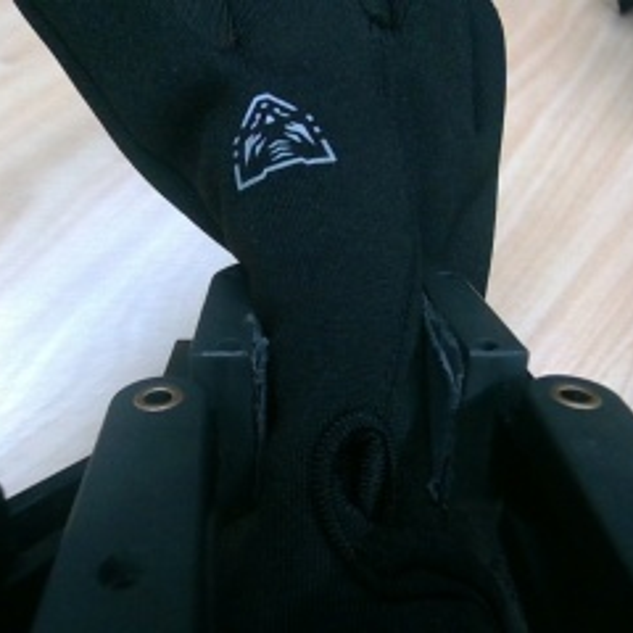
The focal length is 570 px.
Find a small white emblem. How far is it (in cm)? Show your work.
Pixel: (280, 143)
Edge pixels: (232, 147), (316, 123)
Size in the image = √((316 − 232)² + (147 − 123)²) = 87 px
True size ≈ 1.4 cm
Depth = focal length × true size ÷ size in the image = 570 × 1.4 ÷ 87 = 9.2 cm
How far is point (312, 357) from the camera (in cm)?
8.7
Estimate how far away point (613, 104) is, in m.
0.305
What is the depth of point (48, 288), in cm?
22.5
